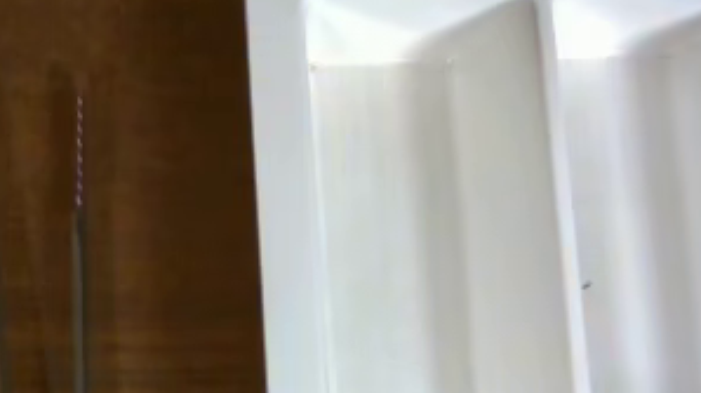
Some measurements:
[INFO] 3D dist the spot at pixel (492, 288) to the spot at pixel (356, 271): 4.6 cm.
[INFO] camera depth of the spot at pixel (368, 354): 27.6 cm.
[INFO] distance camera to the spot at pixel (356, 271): 27.8 cm.
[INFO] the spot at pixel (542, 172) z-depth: 25.0 cm.
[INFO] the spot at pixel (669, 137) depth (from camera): 31.0 cm.
